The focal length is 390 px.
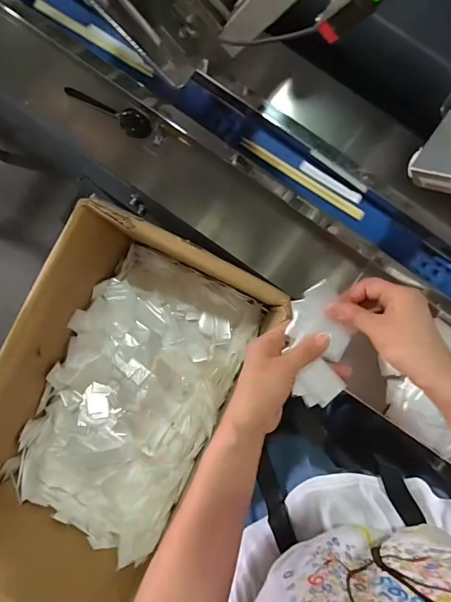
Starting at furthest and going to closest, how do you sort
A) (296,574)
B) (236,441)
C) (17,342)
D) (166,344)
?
(166,344)
(17,342)
(236,441)
(296,574)

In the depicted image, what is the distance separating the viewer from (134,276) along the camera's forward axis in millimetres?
702

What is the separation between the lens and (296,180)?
0.532m

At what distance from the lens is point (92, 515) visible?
0.650 m

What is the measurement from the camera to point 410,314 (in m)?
0.355

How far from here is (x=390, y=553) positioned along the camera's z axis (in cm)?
27.3

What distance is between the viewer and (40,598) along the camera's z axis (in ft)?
1.743

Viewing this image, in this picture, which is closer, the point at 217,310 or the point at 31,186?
the point at 217,310

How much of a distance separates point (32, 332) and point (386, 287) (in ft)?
1.458

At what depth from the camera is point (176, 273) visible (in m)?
0.664

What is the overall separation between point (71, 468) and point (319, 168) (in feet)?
2.215

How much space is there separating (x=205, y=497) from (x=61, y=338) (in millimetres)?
388

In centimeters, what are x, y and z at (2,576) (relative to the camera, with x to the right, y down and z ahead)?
(-30.4, 37.5, 52.6)

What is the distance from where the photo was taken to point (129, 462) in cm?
67.1

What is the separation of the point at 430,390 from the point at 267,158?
0.360 metres

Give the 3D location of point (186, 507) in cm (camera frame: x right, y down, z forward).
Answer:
(-3.5, 18.3, 34.4)

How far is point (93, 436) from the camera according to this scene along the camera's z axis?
673 mm

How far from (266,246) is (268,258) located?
2.5cm

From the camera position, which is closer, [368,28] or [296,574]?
[296,574]

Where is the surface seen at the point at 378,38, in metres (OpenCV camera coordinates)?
(0.199, -0.343, 0.504)

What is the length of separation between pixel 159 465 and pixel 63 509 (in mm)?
170

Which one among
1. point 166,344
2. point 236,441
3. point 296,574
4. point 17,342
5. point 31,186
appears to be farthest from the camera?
point 31,186
